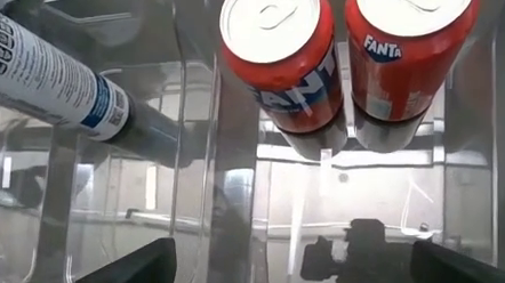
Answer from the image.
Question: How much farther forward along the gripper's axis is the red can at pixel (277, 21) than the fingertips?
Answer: 11.9 cm

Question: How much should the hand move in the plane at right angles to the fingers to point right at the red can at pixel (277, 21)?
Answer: Left by 0.1 cm, up by 6.9 cm

